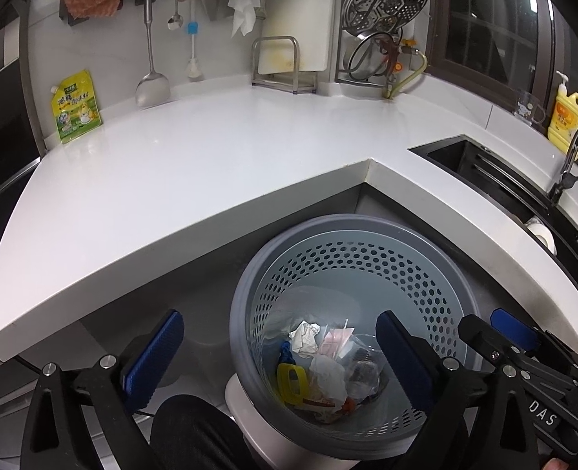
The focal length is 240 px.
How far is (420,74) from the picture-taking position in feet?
1.939

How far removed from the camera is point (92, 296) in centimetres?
13.5

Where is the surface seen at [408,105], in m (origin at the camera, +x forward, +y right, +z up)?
(0.668, 0.414, 0.449)

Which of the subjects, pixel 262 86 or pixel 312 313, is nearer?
pixel 312 313

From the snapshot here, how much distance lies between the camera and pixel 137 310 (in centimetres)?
18.6

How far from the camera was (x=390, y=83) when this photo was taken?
0.646 m

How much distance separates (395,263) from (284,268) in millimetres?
154

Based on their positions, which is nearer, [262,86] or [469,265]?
[469,265]

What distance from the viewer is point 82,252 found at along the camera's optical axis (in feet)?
0.460

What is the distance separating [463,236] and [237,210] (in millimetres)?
236

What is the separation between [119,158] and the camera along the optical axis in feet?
0.868

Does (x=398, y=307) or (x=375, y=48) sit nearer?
(x=398, y=307)

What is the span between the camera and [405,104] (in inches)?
26.47

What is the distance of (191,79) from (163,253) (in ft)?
2.087

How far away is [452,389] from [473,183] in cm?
69.2

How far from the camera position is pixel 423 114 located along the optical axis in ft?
2.010

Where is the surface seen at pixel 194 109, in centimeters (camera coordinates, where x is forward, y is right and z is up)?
(43.7, -20.0, 27.1)
